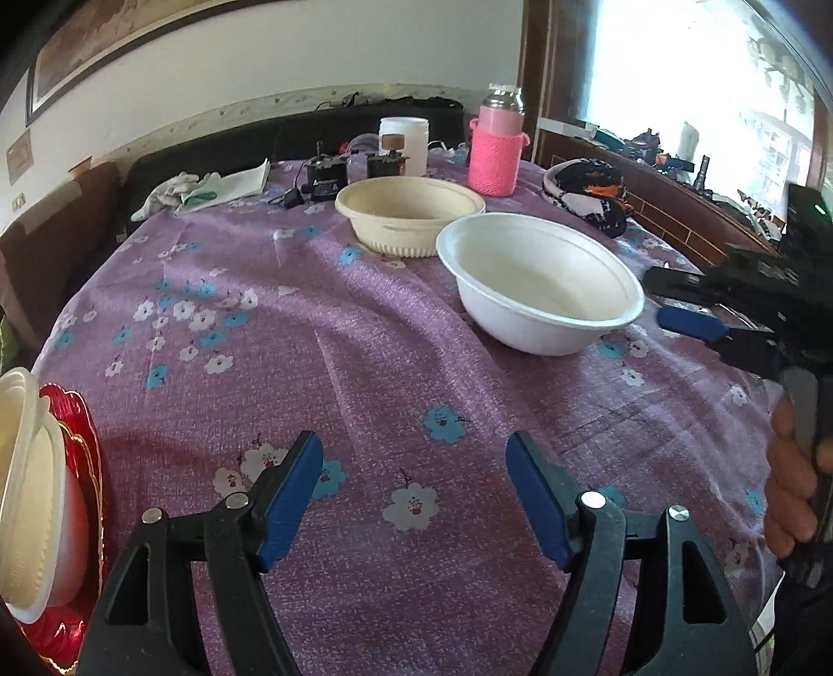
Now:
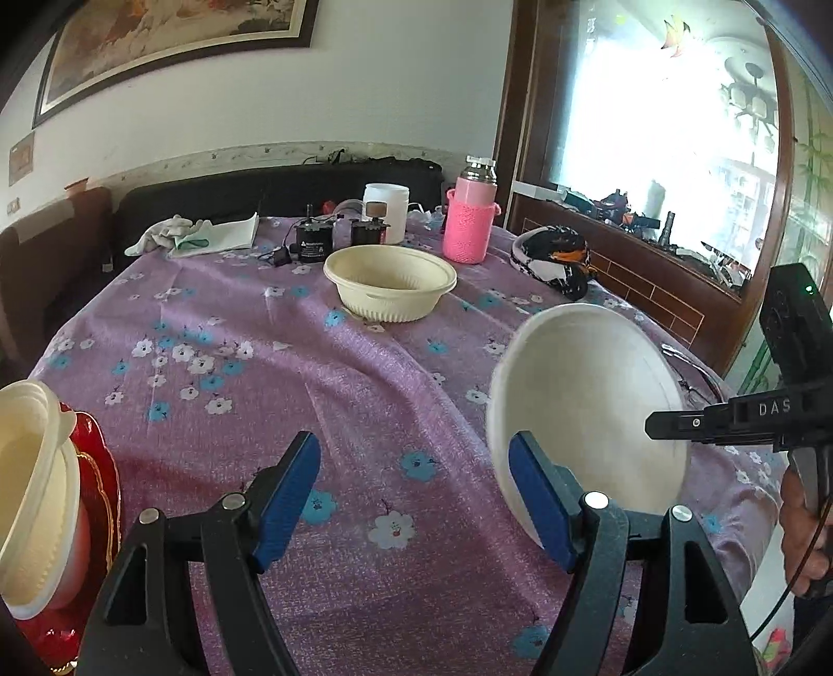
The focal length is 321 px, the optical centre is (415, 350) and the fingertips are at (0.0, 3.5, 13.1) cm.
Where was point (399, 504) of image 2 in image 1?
[420, 473]
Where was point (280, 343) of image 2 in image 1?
[286, 288]
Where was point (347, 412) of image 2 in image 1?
[361, 362]
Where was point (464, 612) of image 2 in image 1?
[491, 609]
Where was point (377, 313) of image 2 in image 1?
[397, 247]
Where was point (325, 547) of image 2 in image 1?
[332, 528]
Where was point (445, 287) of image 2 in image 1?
[472, 217]
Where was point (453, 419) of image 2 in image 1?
[486, 369]
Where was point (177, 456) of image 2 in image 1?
[173, 426]
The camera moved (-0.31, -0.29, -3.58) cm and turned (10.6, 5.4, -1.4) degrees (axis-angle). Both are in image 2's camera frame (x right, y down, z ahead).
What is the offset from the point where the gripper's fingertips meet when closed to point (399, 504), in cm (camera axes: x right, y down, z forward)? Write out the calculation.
In image 1: (420, 473)
Lens distortion: too large to triangulate
Depth ≈ 16.8 cm
Right of the camera ≈ -0.9 cm
Down from the camera ≈ 8.8 cm
From the fingertips = (right, down, depth) - fingertips = (-0.9, 8.8, 16.8) - (0.0, 3.5, 13.1) = (-0.9, 5.3, 3.7) cm
Between the fingers? no
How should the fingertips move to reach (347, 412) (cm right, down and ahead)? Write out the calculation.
In image 1: (361, 362)
Lens distortion: too large to triangulate
Depth ≈ 22.2 cm
Right of the camera = (x - centre x) × depth / focal length = (347 - 415) × 22.2 / 321 = -4.7 cm
Down from the camera = (y - centre y) × depth / focal length = (412 - 350) × 22.2 / 321 = 4.3 cm
From the fingertips = (right, down, depth) - fingertips = (-4.7, 4.3, 22.2) - (0.0, 3.5, 13.1) = (-4.7, 0.8, 9.1) cm
Between the fingers? no
